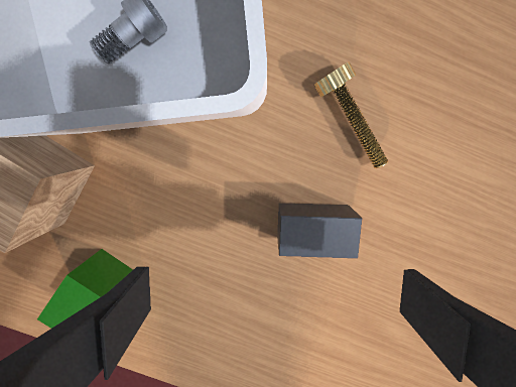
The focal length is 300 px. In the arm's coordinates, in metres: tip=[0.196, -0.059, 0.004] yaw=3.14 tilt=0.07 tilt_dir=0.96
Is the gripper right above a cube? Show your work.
Cube: pixel (36, 187)
Where the gripper would land: (272, 219)
Error right in the picture ≈ -0.130 m
Error up in the picture ≈ 0.032 m
Picture right, in the arm's axes = (cos(yaw), sin(yaw)) = (cos(3.14), sin(3.14)) = (-1.000, 0.002)
Picture up, in the arm's axes = (-sin(yaw), cos(yaw)) = (-0.002, -1.000)
Move = error right · picture right + error up · picture up = -0.130 · (-1.000, 0.002) + 0.032 · (-0.002, -1.000) = (0.130, -0.032) m
Target = tip + move = (0.196, -0.059) + (0.130, -0.032) = (0.326, -0.091) m
Distance to move = √(0.130² + (-0.032)²) = 0.134 m
Lined up (within 0.02 m)? 0.134 ≥ 0.02, so no
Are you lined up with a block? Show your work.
Block: pixel (318, 231)
Where the gripper would land: (272, 219)
Error right in the picture ≈ 0.029 m
Error up in the picture ≈ 0.003 m
Picture right, in the arm's axes = (cos(yaw), sin(yaw)) = (cos(3.14), sin(3.14)) = (-1.000, 0.002)
Picture up, in the arm's axes = (-sin(yaw), cos(yaw)) = (-0.002, -1.000)
Move = error right · picture right + error up · picture up = 0.029 · (-1.000, 0.002) + 0.003 · (-0.002, -1.000) = (-0.029, -0.003) m
Target = tip + move = (0.196, -0.059) + (-0.029, -0.003) = (0.167, -0.062) m
Distance to move = √((-0.029)² + (-0.003)²) = 0.029 m
Lined up (within 0.02 m)? 0.029 ≥ 0.02, so no
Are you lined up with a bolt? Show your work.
Bolt: pixel (352, 111)
Where the gripper would land: (272, 219)
Error right in the picture ≈ 0.047 m
Error up in the picture ≈ 0.076 m
Picture right, in the arm's axes = (cos(yaw), sin(yaw)) = (cos(3.14), sin(3.14)) = (-1.000, 0.002)
Picture up, in the arm's axes = (-sin(yaw), cos(yaw)) = (-0.002, -1.000)
Move = error right · picture right + error up · picture up = 0.047 · (-1.000, 0.002) + 0.076 · (-0.002, -1.000) = (-0.047, -0.076) m
Target = tip + move = (0.196, -0.059) + (-0.047, -0.076) = (0.149, -0.135) m
Distance to move = √((-0.047)² + (-0.076)²) = 0.089 m
Lined up (within 0.02 m)? 0.089 ≥ 0.02, so no
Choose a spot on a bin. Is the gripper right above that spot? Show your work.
Bin: pixel (145, 72)
Where the gripper would land: (272, 219)
Error right in the picture ≈ -0.085 m
Error up in the picture ≈ 0.100 m
Picture right, in the arm's axes = (cos(yaw), sin(yaw)) = (cos(3.14), sin(3.14)) = (-1.000, 0.002)
Picture up, in the arm's axes = (-sin(yaw), cos(yaw)) = (-0.002, -1.000)
Move = error right · picture right + error up · picture up = -0.085 · (-1.000, 0.002) + 0.100 · (-0.002, -1.000) = (0.085, -0.100) m
Target = tip + move = (0.196, -0.059) + (0.085, -0.100) = (0.281, -0.159) m
Distance to move = √(0.085² + (-0.100)²) = 0.131 m
Lined up (within 0.02 m)? 0.131 ≥ 0.02, so no
